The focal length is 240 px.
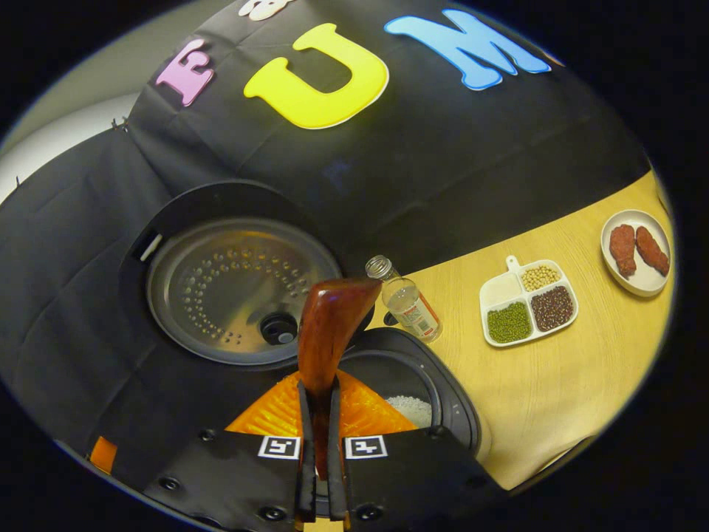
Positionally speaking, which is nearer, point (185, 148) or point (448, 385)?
point (448, 385)

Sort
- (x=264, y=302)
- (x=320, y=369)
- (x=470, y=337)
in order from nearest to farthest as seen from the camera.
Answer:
(x=320, y=369), (x=264, y=302), (x=470, y=337)

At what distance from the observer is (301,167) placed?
0.549 metres

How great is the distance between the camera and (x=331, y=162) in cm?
52.8

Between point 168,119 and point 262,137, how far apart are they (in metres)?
0.450

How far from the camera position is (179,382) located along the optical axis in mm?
571

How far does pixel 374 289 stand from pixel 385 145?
1.622ft

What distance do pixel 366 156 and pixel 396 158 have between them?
0.071m

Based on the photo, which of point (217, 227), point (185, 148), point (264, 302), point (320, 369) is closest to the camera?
point (320, 369)

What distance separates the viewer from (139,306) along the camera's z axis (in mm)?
147

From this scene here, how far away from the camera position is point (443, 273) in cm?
57.2

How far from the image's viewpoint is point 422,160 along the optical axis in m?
0.473

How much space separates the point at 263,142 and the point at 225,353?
0.575 meters

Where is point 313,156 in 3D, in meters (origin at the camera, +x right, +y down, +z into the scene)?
(-0.092, -0.309, 0.525)

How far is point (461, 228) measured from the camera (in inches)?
21.48

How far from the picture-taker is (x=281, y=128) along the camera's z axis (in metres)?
0.483

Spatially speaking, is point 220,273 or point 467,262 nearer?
point 220,273

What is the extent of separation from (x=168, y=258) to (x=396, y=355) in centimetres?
23.8

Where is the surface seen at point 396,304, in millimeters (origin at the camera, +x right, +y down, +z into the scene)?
(69, 71, 380)

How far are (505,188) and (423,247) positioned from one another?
0.930 ft

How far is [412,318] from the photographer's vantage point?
15.09 inches

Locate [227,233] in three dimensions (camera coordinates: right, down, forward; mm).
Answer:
(-99, -30, 166)

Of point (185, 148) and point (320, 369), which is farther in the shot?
point (185, 148)
